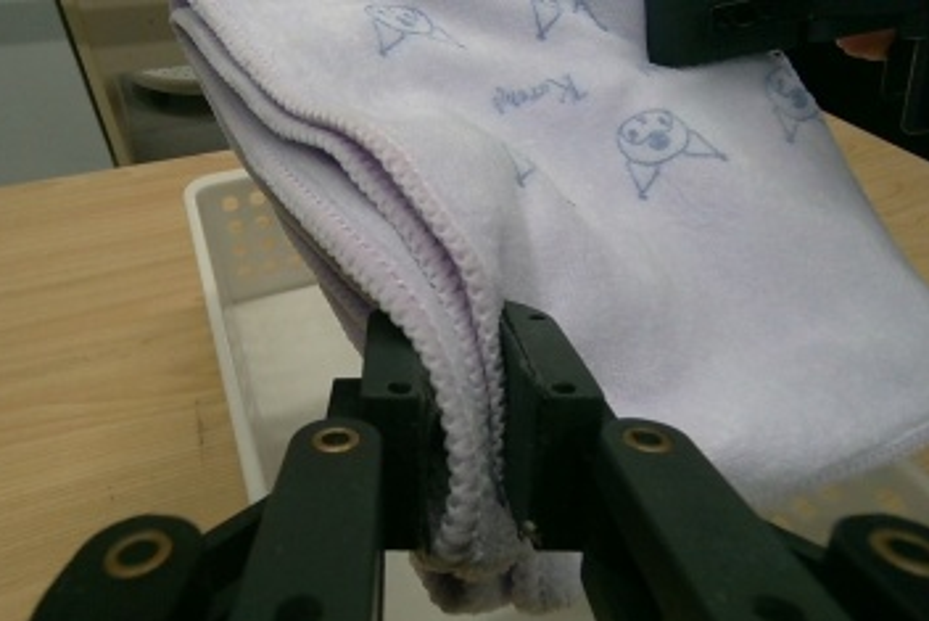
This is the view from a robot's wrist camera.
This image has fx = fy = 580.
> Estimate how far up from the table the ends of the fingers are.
162 millimeters
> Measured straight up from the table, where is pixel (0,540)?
0 millimeters
